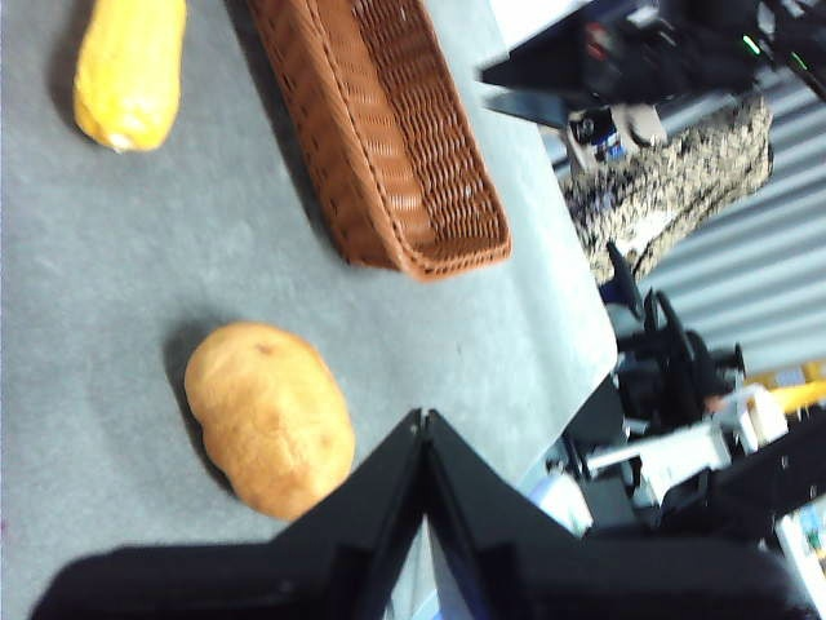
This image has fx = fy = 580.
The tan potato at column 265, row 399 lies ahead of the gripper tips, along the gripper axis, by 9.9 cm.
Seen from the wrist camera, the yellow vegetable at column 127, row 78 is offset from the fingertips by 12.5 cm to the left.
The lateral shift required before the jaws line up with the basket at column 408, row 199 is 1.2 cm to the left.
In the pointing direction, the distance still to close between the jaws and the yellow vegetable at column 127, row 78 is 15.4 cm.
The vertical component of the yellow vegetable at column 127, row 78's offset from the gripper axis, in the wrist image, is 7.7 cm up.
For alignment with the tan potato at column 265, row 399, the direction of travel is left.
